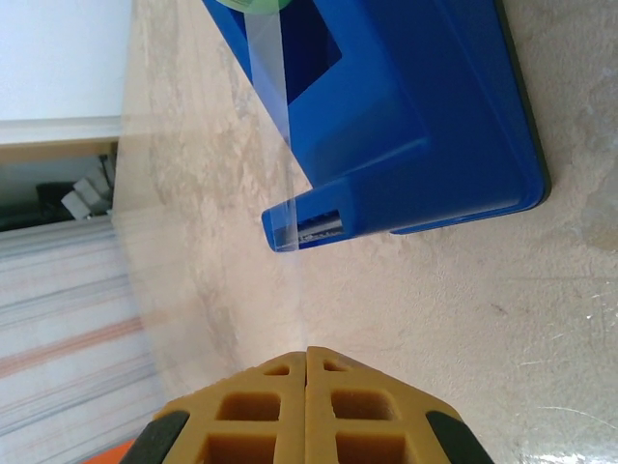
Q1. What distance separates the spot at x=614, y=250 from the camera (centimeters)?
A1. roughly 10.0cm

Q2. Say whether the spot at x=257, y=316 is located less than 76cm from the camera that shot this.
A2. yes

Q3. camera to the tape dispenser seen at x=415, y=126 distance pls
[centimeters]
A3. roughly 8.9cm

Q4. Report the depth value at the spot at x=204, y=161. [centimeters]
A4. roughly 32.6cm

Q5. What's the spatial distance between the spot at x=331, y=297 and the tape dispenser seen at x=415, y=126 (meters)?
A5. roughly 0.138m

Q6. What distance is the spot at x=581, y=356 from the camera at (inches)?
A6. roughly 4.4in

